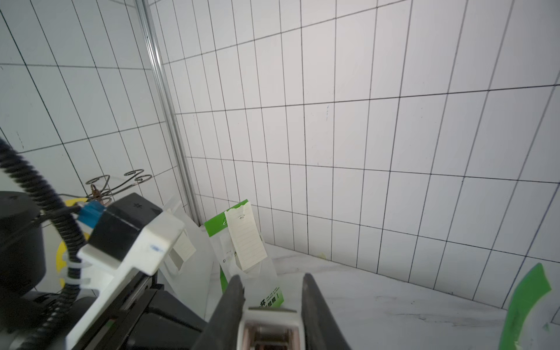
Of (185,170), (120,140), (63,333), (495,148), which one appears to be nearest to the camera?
(63,333)

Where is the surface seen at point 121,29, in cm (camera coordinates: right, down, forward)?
(-46.7, -42.3, 60.7)

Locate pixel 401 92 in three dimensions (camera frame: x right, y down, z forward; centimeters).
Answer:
(27.3, -16.2, 41.2)

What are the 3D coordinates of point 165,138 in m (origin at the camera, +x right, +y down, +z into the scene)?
(-0.411, -0.130, 0.752)

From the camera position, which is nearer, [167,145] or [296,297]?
[296,297]

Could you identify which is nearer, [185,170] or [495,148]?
[495,148]

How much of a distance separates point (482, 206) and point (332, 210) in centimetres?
31.9

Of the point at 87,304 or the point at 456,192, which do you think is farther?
the point at 456,192

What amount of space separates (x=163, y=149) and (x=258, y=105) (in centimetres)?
42.4

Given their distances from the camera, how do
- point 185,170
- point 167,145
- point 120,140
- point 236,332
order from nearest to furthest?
point 236,332, point 120,140, point 167,145, point 185,170

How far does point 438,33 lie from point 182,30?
0.660 meters

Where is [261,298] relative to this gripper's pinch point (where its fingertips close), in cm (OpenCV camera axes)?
(-2.5, 22.1, 36.5)

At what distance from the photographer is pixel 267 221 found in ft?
2.368

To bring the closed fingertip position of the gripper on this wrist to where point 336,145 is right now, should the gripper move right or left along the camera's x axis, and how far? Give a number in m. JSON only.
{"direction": "right", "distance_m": 0.167}

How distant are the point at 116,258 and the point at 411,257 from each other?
63.6 centimetres

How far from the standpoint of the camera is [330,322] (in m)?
0.065

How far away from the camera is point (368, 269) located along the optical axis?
0.594m

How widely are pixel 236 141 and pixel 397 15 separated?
0.494m

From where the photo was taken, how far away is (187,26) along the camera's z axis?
593 mm

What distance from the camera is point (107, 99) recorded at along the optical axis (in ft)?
1.918

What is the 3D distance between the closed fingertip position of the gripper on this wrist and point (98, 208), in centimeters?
12.4

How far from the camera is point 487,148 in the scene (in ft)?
1.247

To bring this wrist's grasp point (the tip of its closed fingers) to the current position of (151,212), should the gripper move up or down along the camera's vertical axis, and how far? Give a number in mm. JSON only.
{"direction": "up", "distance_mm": 26}

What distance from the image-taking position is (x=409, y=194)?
1.552 feet

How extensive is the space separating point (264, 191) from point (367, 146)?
34.8cm

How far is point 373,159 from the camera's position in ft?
1.583

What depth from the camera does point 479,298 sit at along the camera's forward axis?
0.477 m
